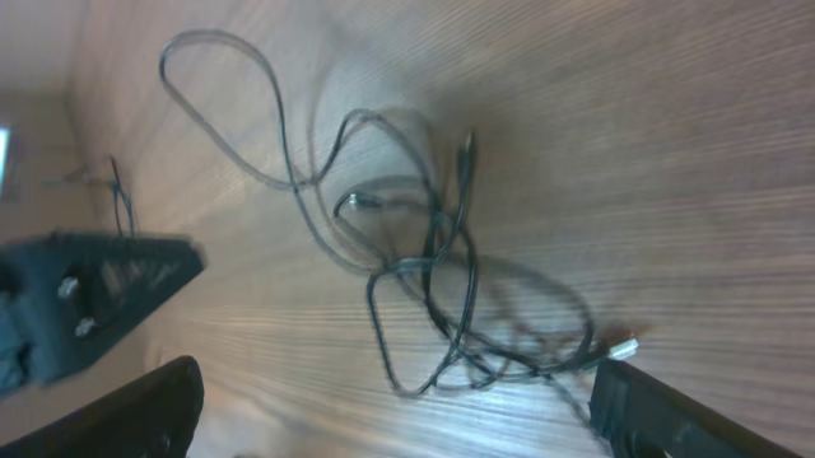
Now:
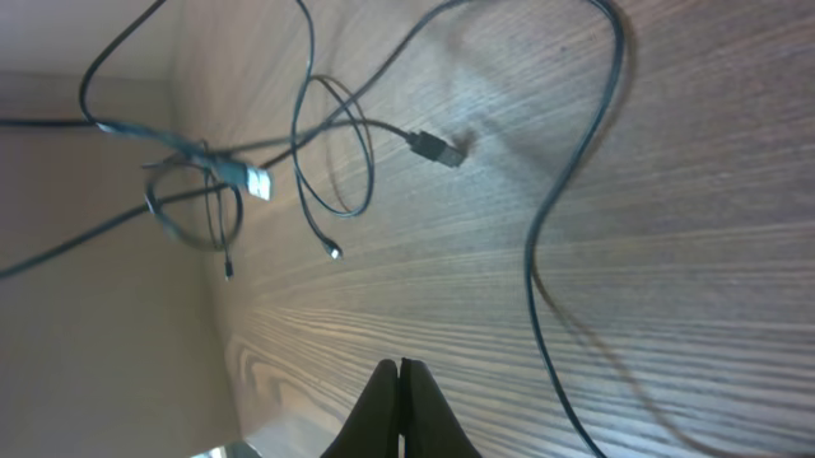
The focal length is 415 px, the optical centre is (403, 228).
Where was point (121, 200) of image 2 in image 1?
[20, 216]
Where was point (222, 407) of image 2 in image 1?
hidden
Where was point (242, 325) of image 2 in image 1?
[160, 330]
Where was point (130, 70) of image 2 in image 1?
[22, 83]
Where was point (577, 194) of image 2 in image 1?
[390, 209]
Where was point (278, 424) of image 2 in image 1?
[200, 418]
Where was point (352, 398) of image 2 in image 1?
[262, 379]
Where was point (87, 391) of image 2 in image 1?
out of view
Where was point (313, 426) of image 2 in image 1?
[232, 412]
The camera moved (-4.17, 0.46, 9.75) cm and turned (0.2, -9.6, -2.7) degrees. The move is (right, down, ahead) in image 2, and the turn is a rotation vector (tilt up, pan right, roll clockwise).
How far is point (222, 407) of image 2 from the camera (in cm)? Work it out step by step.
In image 1: hidden, so can't triangulate
Depth ≈ 85.3 cm
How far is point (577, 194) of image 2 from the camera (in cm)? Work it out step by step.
In image 1: (390, 209)
Lens distortion: small
Corrected for the turn = (390, 209) rotated by (-0.2, 9.6, 2.7) degrees = (461, 211)
Disparity in x = 461 - 577 = -116 px
Pixels from centre = 461 - 403 = 58 px
Depth = (focal length × move right - pixels from centre × move ahead) / disparity = (415 × (-4.17) - 58 × 9.75) / (-116) = (-1730.55 - 565.5) / (-116) = -2296.05 / (-116) = 19.8 cm
